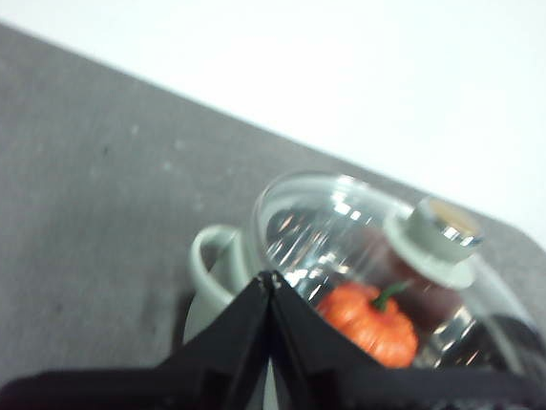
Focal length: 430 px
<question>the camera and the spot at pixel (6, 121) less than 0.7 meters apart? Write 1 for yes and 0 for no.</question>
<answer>1</answer>
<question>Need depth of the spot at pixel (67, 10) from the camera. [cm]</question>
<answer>66.8 centimeters</answer>
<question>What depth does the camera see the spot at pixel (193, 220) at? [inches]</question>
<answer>19.4 inches</answer>
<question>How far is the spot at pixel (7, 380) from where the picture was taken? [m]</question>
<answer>0.269 meters</answer>
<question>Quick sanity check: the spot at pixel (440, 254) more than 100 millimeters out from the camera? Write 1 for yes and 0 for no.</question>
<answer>1</answer>
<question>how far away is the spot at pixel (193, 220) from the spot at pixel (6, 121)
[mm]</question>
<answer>230 millimeters</answer>
